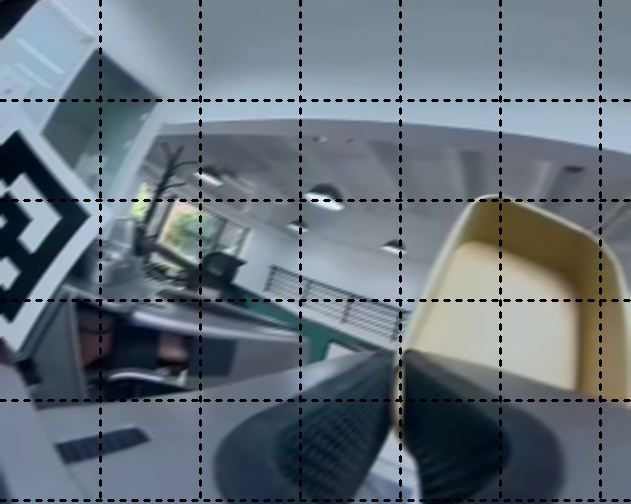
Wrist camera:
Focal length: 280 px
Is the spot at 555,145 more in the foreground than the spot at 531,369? No
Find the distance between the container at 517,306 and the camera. 5.4 inches
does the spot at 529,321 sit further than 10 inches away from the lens No
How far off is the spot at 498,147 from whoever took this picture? 47.0 inches
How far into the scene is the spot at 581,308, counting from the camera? 5.0 inches
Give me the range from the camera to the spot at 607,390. 3.2 inches
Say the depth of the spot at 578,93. 38.0 inches
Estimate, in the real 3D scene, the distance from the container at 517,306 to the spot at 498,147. 58.0 inches
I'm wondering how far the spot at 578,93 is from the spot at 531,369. 73.5 inches
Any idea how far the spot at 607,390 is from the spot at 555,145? 59.0 inches
